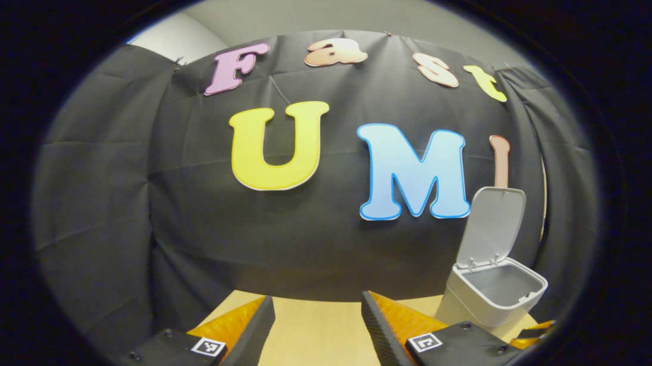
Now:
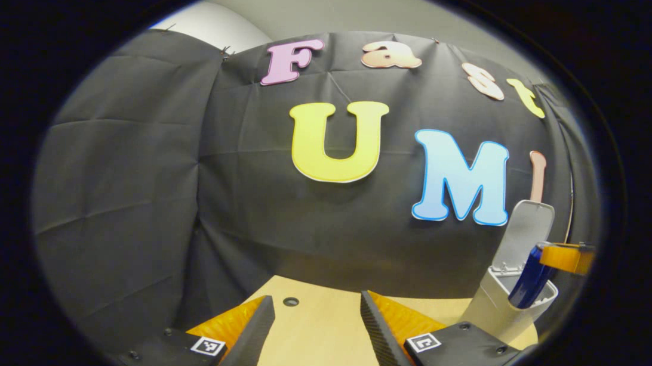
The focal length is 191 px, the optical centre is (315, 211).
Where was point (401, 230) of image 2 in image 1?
[352, 234]
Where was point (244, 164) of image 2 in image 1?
[189, 179]
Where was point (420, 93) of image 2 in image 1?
[364, 88]
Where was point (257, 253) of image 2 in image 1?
[212, 269]
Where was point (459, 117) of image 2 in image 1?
[407, 108]
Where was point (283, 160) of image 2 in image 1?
[225, 171]
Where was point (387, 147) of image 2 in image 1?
[330, 147]
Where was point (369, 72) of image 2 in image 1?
[312, 71]
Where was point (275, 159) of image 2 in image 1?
[217, 171]
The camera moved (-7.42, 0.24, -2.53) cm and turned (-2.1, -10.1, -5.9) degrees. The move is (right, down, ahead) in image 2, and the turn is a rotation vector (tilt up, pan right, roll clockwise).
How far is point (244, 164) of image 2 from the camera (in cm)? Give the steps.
In image 1: (189, 179)
Lens distortion: too large to triangulate
Depth: about 75.2 cm
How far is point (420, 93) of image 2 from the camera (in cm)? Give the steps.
In image 1: (364, 88)
Lens distortion: too large to triangulate
Depth: about 48.9 cm
